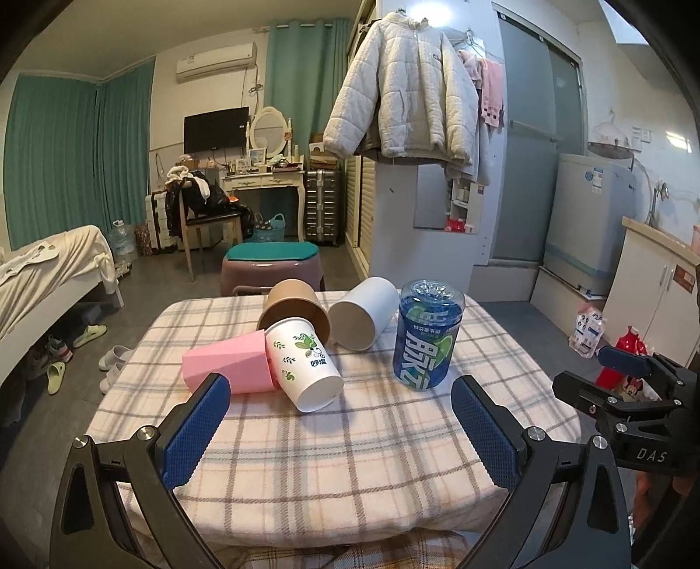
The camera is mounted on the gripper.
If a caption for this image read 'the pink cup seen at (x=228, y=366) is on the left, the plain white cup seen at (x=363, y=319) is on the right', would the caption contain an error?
No

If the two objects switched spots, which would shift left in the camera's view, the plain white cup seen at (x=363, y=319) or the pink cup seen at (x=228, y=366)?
The plain white cup

